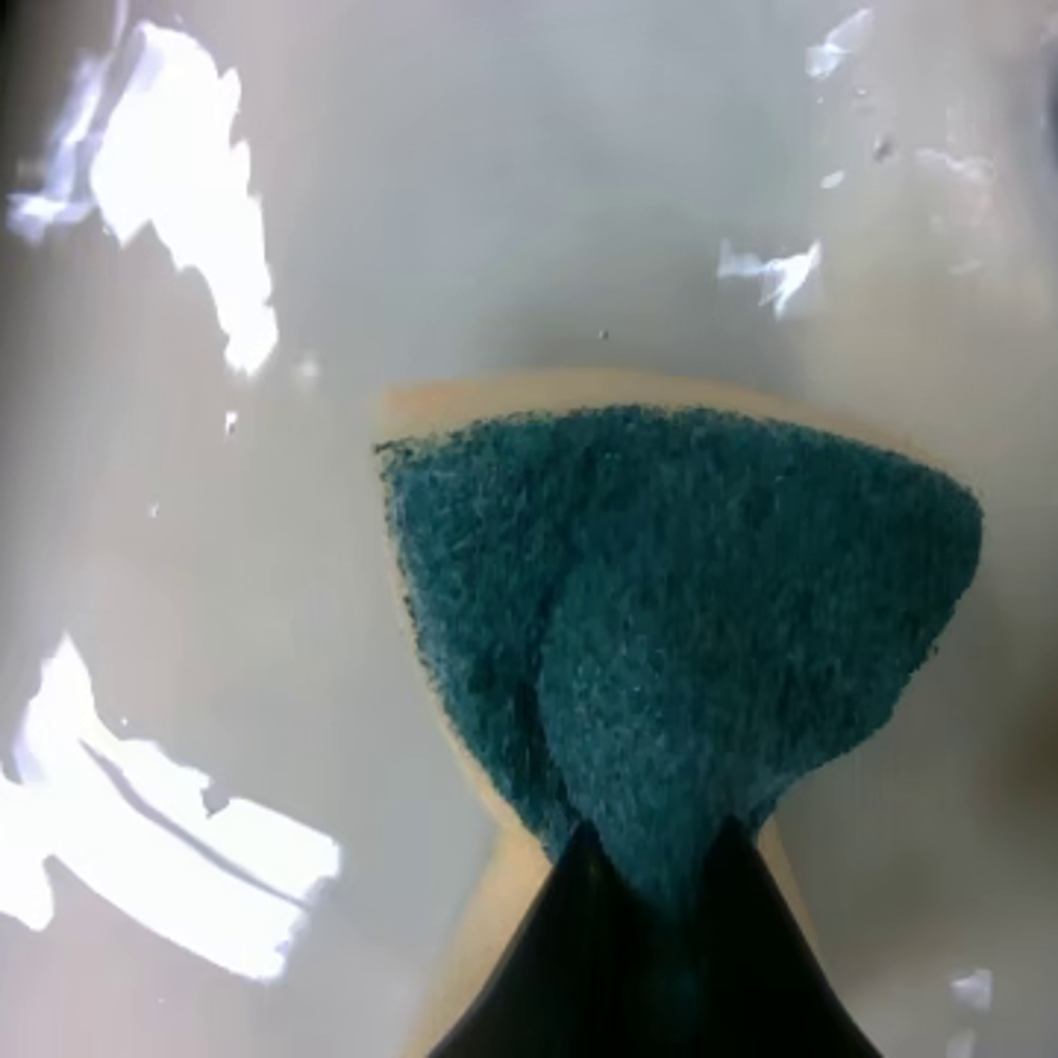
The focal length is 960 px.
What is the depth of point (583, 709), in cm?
9.6
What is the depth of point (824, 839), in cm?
12.8
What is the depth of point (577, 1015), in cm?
6.2
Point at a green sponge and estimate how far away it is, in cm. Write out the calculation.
Location: (686, 568)
Edge pixels: (510, 415), (837, 753)
Apparent span = √((837 − 510)² + (753 − 415)²) = 470 px
Physical span ≈ 5.0 cm
Depth = focal length × physical span / apparent span = 960 × 5.0 / 470 = 10.2 cm
